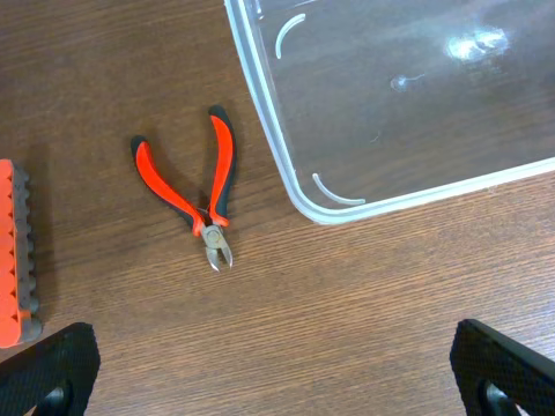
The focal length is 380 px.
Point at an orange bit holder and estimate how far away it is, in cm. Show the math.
Position in the image: (15, 325)
Opposite edges: (16, 165), (16, 344)
Span in pixels = 344 - 165 = 179 px
Real span ~ 11.6 cm
Depth = focal length * real span / span in pixels = 380 * 11.6 / 179 = 24.6 cm
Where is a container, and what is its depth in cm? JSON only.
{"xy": [429, 99], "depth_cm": 25.7}
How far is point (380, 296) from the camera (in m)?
0.236
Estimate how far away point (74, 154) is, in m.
0.270
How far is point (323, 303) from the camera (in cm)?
23.8
